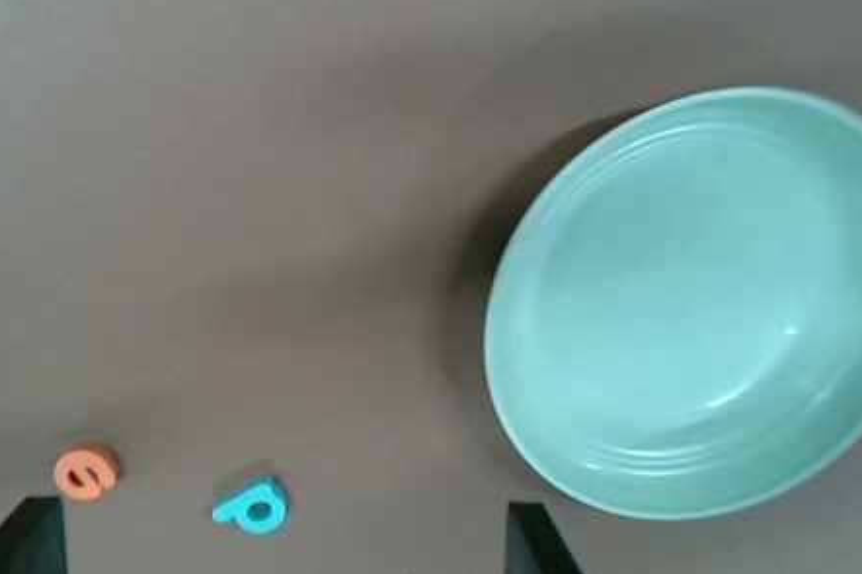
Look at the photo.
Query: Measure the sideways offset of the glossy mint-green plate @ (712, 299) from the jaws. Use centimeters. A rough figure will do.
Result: 18 cm right
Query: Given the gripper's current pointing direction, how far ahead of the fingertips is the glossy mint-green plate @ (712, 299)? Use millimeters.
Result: 179 mm
